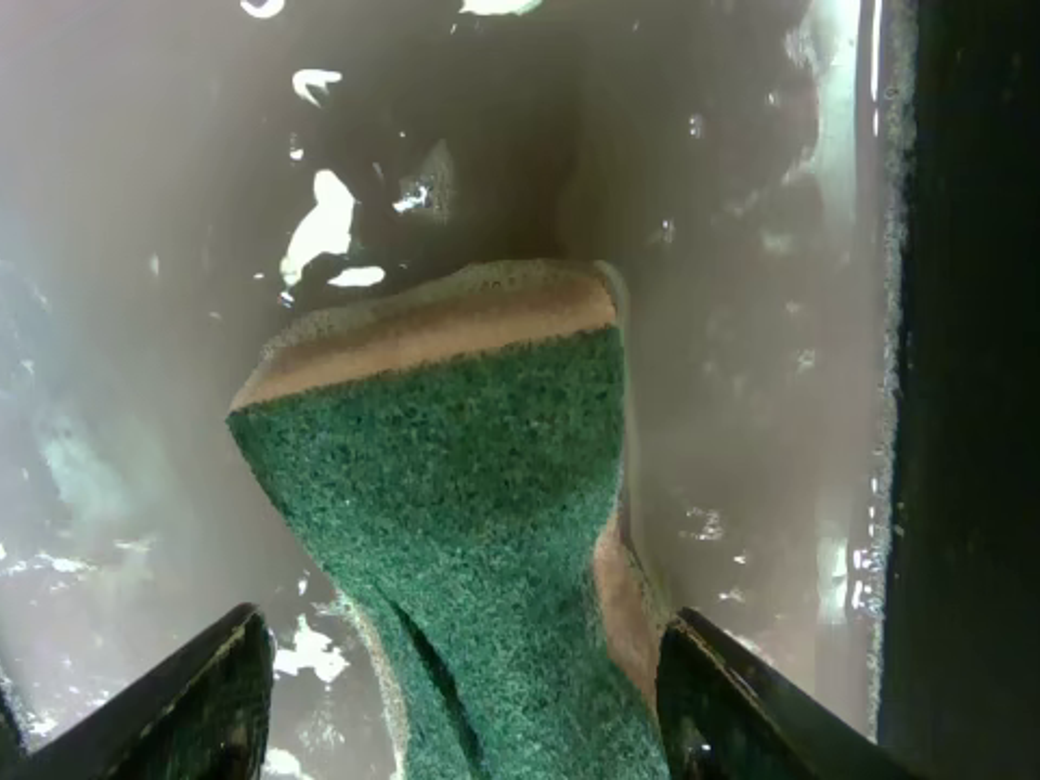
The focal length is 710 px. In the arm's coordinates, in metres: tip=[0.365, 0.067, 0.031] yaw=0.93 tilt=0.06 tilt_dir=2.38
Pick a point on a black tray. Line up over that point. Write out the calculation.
Black tray: at (1010, 326)
Where the gripper would land: (460, 645)
Error right in the image ≈ 0.073 m
Error up in the image ≈ 0.042 m
Image right, in the arm's axes = (cos(yaw), sin(yaw)) = (cos(0.93), sin(0.93)) = (0.598, 0.802)
Image up, in the arm's axes = (-sin(yaw), cos(yaw)) = (-0.802, 0.598)
Move = error right × image right + error up × image up = 0.073 × (0.598, 0.802) + 0.042 × (-0.802, 0.598) = (0.010, 0.084) m
Target = tip + move = (0.365, 0.067) + (0.010, 0.084) = (0.375, 0.151) m
Length of the move = √(0.010² + 0.084²) = 0.085 m
Already lined up (within 0.02 m)? 0.085 ≥ 0.02, so no
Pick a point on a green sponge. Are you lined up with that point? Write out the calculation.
Green sponge: at (449, 453)
Where the gripper would land: (460, 645)
Error right in the image ≈ -0.002 m
Error up in the image ≈ 0.029 m
Image right, in the arm's axes = (cos(yaw), sin(yaw)) = (cos(0.93), sin(0.93)) = (0.598, 0.802)
Image up, in the arm's axes = (-sin(yaw), cos(yaw)) = (-0.802, 0.598)
Move = error right × image right + error up × image up = -0.002 × (0.598, 0.802) + 0.029 × (-0.802, 0.598) = (-0.024, 0.016) m
Target = tip + move = (0.365, 0.067) + (-0.024, 0.016) = (0.341, 0.083) m
Length of the move = √((-0.024)² + 0.016²) = 0.029 m
Lined up (within 0.02 m)? 0.029 ≥ 0.02, so no
